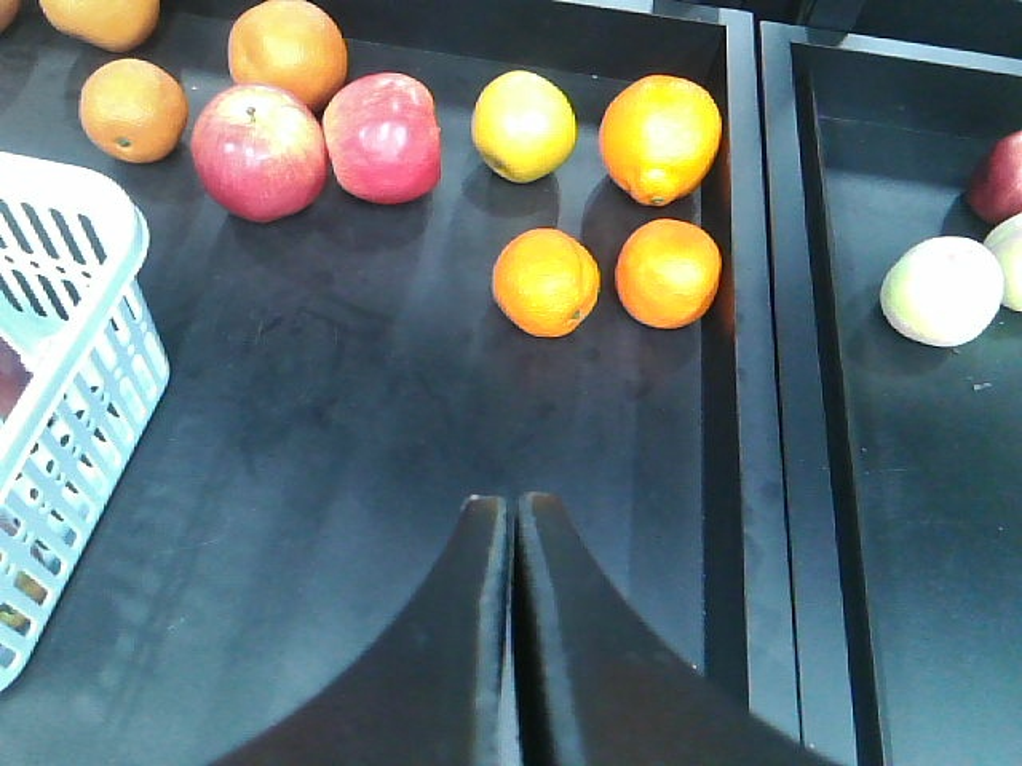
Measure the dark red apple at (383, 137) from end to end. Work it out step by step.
True size ≈ 9.1 cm
Edge pixels: (371, 76), (396, 203)
Apparent size = √((396 − 371)² + (203 − 76)²) = 129 px
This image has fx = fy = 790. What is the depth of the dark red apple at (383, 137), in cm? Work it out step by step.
Distance = focal length × true size ÷ apparent size = 790 × 9.1 ÷ 129 = 55.7 cm
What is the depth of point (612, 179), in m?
0.667
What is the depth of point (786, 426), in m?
0.475
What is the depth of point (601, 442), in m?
0.532
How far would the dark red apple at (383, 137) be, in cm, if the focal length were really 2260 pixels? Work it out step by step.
Distance = focal length × true size ÷ apparent size = 2260 × 9.1 ÷ 129 = 159.4 cm
